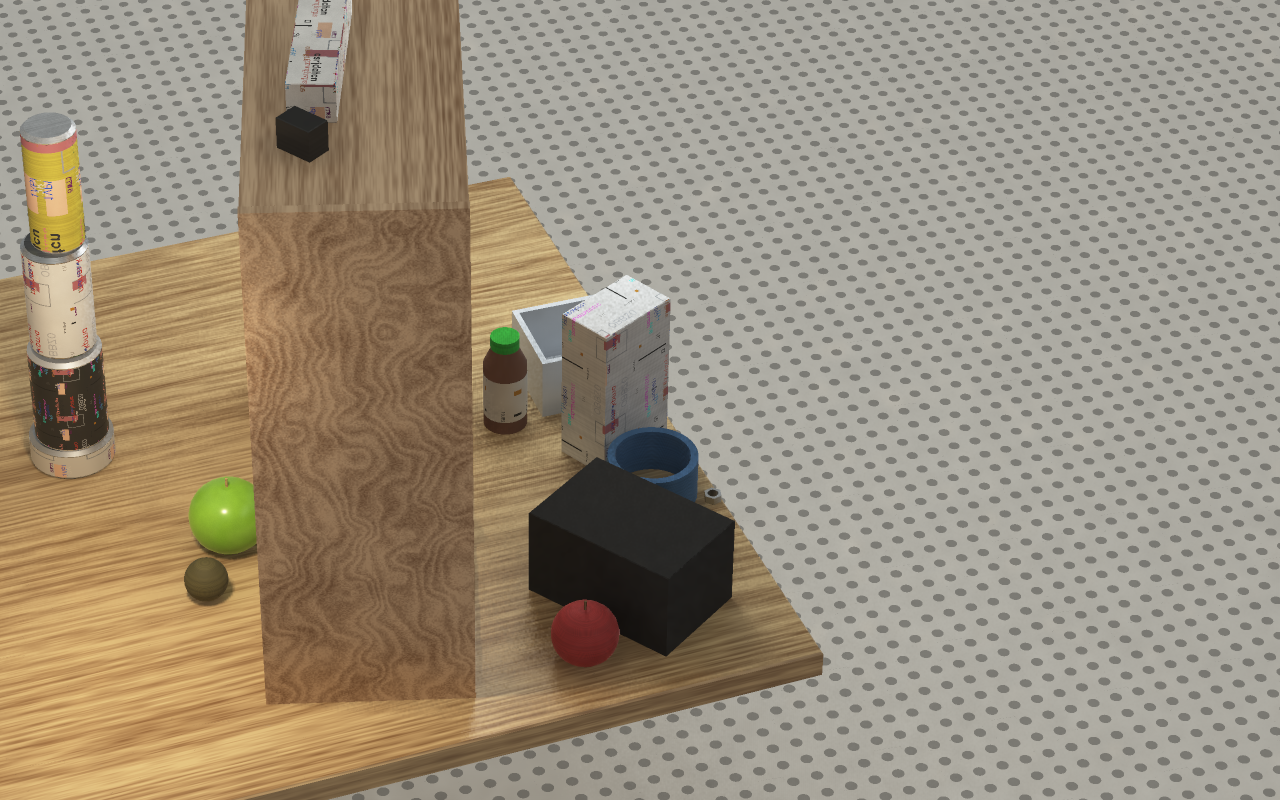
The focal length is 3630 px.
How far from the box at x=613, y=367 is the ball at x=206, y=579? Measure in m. about 0.46 meters
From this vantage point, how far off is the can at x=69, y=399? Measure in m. about 3.60 meters
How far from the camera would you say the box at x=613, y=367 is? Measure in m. about 3.61 meters
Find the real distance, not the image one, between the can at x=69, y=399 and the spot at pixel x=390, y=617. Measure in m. about 0.47 meters
